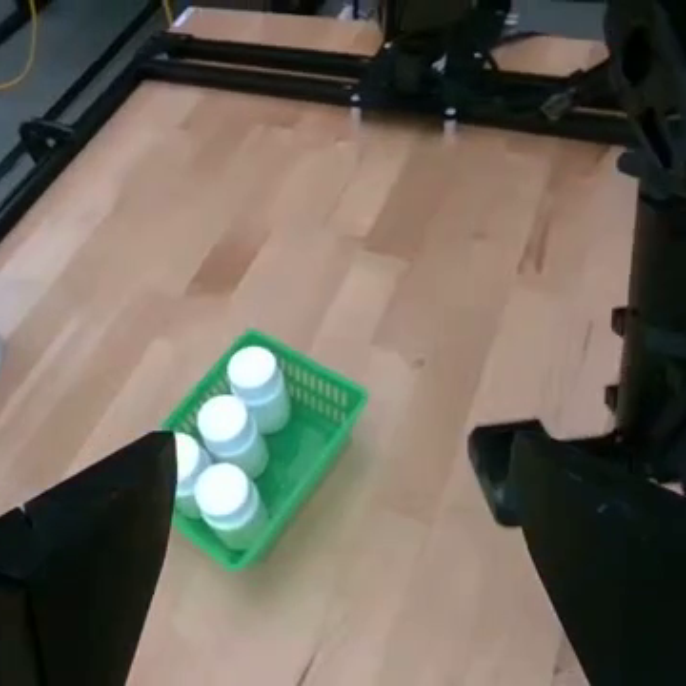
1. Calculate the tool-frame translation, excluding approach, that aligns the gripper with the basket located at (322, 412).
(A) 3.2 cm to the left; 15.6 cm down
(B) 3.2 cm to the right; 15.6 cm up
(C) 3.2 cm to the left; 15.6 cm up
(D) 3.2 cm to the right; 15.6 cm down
D
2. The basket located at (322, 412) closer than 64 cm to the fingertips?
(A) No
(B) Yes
B
